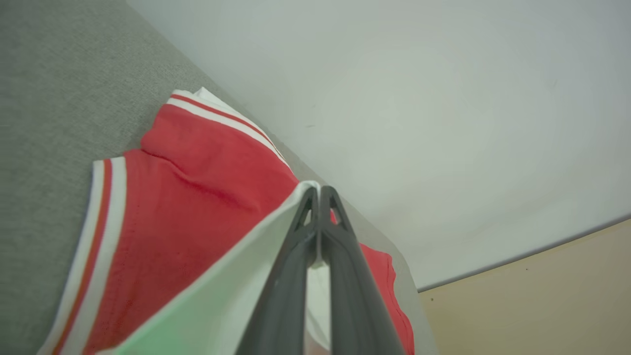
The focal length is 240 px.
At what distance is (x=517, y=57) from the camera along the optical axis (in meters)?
0.447

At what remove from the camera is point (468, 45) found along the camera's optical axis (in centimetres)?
42.4

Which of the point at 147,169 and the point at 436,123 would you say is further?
the point at 436,123

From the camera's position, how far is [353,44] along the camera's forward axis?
0.403m

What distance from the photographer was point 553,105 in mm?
530

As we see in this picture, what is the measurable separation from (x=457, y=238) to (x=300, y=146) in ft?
2.389

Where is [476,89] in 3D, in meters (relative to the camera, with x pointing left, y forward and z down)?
(-0.338, 0.487, -0.205)

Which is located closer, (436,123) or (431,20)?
(431,20)

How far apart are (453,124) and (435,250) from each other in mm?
576

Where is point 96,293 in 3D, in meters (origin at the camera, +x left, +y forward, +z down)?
(0.106, 0.110, 0.051)

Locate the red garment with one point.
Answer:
[197, 187]

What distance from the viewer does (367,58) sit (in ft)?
1.387

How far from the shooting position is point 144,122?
0.185 m

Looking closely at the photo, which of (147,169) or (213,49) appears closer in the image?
(147,169)

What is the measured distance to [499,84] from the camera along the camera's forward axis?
482 millimetres

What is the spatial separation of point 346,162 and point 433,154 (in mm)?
224

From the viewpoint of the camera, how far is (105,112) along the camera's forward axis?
0.523 ft

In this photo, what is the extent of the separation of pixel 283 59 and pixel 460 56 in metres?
0.331
